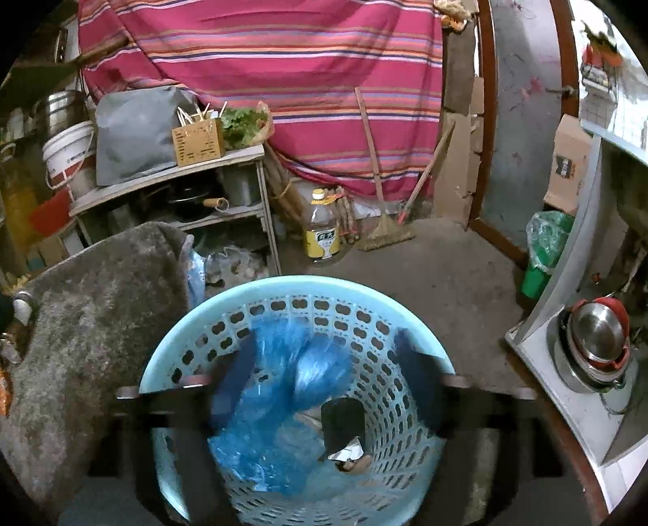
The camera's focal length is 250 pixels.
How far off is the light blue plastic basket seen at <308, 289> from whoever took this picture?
I'd estimate 0.257 metres.
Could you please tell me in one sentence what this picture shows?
It shows a cluttered room seen from above a light blue plastic basket holding blue plastic, with a pink striped cloth hanging at the back and dark gripper parts at the bottom edge.
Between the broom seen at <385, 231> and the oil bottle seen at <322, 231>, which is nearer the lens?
The oil bottle is nearer the lens.
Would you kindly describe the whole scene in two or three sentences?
A light blue basket with blue plastic and a dark item inside stands in the foreground, with dark gripper parts on either side of it. Behind it are a crowded shelf on the left, a yellow bottle and a broom on the floor, and a bright pink striped cloth hanging at the back. On the right there are a door, a cardboard box, a green bin and a stack of metal and red bowls.
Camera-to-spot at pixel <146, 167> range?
Depth: 0.651 metres.
